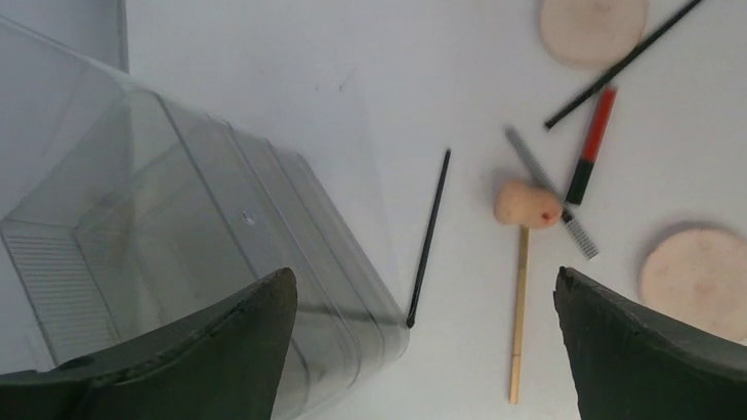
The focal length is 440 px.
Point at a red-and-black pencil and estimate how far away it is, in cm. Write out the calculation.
Location: (607, 95)
Edges: (572, 203), (611, 85)
Size in the image = √((611 − 572)² + (203 − 85)²) = 124 px
Real size ≈ 10.4 cm
Depth = focal length × real size / size in the image = 440 × 10.4 / 124 = 36.9 cm
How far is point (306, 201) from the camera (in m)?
0.379
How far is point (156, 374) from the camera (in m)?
0.073
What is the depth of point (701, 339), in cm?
8.6
